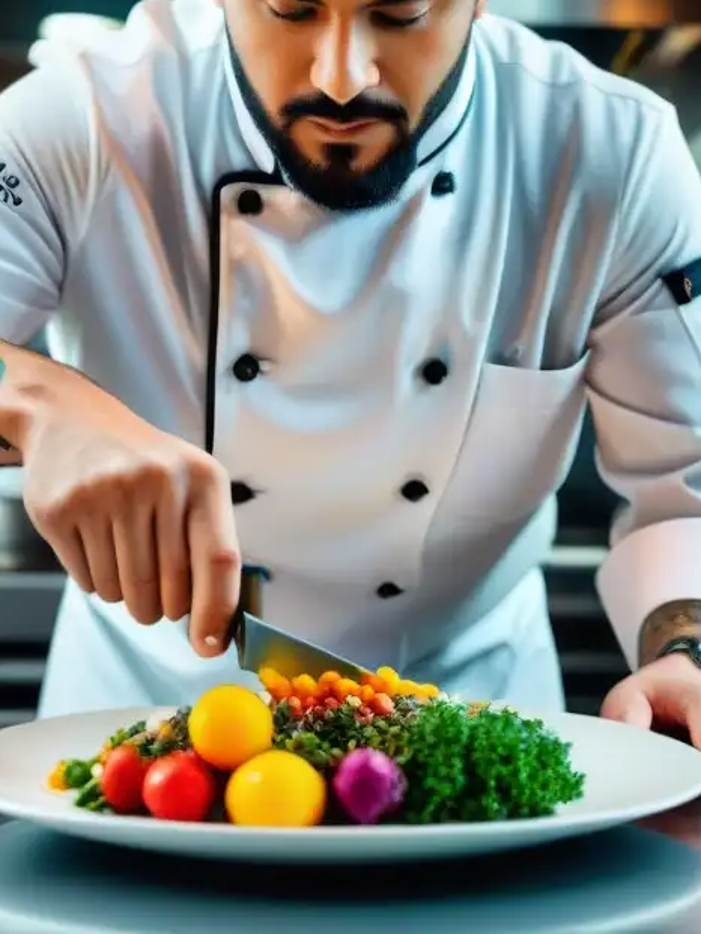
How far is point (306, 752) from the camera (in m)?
0.890
